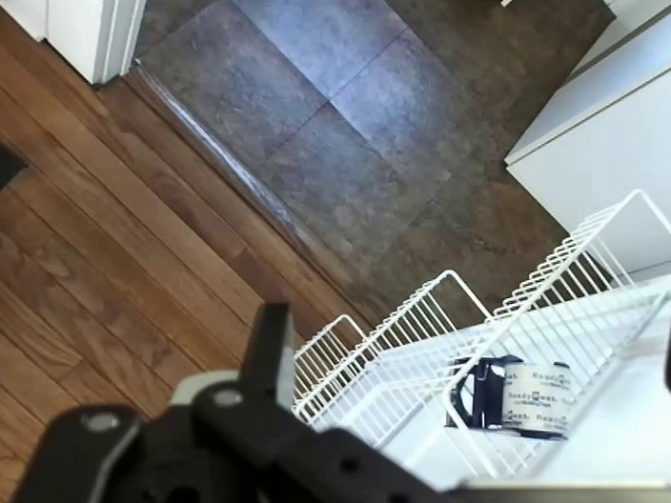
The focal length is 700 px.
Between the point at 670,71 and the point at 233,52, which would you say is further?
the point at 233,52

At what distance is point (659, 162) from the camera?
126.0 cm

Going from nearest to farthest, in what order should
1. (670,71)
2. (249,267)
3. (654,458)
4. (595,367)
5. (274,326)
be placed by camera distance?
(274,326), (654,458), (595,367), (670,71), (249,267)

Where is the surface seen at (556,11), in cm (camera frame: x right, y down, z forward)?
(54.8, -59.6, 171.7)

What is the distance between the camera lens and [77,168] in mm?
1221

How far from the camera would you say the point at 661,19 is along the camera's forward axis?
1.345 m

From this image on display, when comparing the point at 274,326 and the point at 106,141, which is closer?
the point at 274,326

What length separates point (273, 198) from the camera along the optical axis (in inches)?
52.86

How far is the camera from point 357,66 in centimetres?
147.7

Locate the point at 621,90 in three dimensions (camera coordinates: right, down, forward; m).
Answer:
(0.502, -0.282, 1.212)

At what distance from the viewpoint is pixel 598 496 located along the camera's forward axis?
94 mm

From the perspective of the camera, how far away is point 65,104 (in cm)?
123.5

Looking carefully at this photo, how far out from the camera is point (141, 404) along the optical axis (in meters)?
1.180

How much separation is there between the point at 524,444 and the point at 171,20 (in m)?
1.084

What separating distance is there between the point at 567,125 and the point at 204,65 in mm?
714

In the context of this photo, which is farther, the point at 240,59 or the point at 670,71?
the point at 240,59

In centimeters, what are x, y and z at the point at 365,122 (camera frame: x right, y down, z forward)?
(6.3, -27.0, 145.3)

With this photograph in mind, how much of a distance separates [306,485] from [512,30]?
1.717 meters

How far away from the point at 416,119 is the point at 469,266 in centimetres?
33.6

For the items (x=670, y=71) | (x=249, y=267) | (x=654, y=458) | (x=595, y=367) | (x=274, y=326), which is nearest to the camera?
(x=274, y=326)

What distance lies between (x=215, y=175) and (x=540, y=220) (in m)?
0.737

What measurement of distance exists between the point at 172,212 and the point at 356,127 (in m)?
0.426

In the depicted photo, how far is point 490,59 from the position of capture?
161.1 cm
